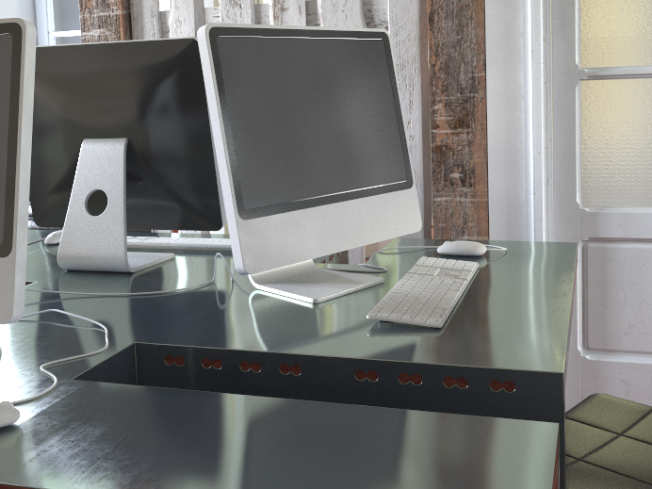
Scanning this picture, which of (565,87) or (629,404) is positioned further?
(565,87)

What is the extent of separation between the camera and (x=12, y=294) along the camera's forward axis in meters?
1.12

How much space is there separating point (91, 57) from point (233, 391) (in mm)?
862

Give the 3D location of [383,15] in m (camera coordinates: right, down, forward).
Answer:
(0.19, -0.75, 2.69)

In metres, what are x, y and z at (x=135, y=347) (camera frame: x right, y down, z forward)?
(-0.29, 0.15, 1.28)

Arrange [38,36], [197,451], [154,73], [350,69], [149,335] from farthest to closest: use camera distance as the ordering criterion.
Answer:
[38,36], [154,73], [350,69], [149,335], [197,451]

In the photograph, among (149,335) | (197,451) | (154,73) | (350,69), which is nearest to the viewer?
(197,451)

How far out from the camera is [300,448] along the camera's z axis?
90cm

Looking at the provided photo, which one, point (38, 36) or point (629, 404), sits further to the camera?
point (38, 36)

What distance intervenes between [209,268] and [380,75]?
538 mm

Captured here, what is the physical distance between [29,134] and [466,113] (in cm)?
173

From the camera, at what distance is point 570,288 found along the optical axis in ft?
4.92

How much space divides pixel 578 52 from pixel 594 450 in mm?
1424

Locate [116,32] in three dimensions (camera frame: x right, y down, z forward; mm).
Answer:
(-755, -761, 2938)

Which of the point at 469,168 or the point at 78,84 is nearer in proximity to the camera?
the point at 78,84

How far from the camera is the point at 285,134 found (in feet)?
4.74

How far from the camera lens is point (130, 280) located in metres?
1.69

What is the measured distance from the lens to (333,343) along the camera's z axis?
4.07 ft

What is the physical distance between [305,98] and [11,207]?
0.57m

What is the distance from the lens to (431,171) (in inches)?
108

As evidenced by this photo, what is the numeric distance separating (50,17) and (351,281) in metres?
5.90

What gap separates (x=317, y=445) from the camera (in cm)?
90

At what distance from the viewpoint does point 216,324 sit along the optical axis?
136cm
